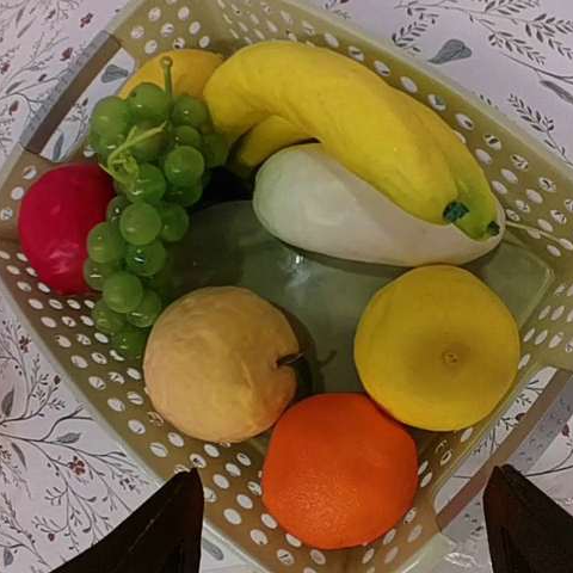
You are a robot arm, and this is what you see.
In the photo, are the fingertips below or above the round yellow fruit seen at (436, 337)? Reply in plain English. The fingertips appear below the round yellow fruit seen at (436, 337) in the photo.
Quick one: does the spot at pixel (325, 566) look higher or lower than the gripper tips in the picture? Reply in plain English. In the picture, the spot at pixel (325, 566) appears lower than the gripper tips.
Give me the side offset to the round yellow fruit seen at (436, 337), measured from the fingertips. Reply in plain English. My estimate is 4 centimetres right.
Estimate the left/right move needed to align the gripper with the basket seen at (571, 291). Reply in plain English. Should be 11 centimetres right.
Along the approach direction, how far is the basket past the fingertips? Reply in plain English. The basket: 10 centimetres.
